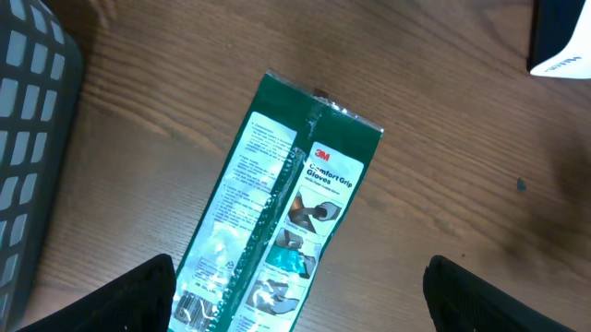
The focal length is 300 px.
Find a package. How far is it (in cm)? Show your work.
Location: (300, 156)
Edge pixels: (210, 198), (324, 249)
Size in the image = sqrt((324 - 210)^2 + (249 - 198)^2) = 125 px
Real size: about 12.9 cm
Depth = focal length * real size / size in the image = 300 * 12.9 / 125 = 31.0 cm
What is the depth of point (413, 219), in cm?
33.3
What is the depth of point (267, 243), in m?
0.306
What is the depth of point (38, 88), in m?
0.232
